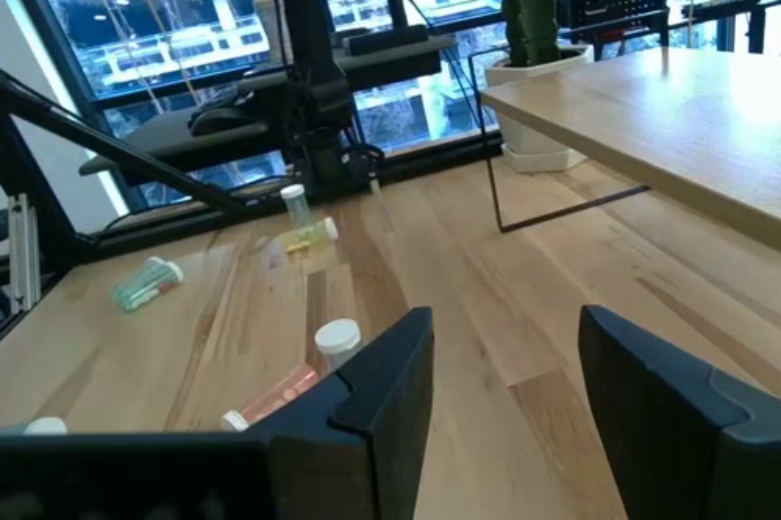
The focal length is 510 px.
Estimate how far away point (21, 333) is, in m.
0.520
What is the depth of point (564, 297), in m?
0.405
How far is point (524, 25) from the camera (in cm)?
59.9
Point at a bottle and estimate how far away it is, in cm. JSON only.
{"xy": [339, 338], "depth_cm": 30.0}
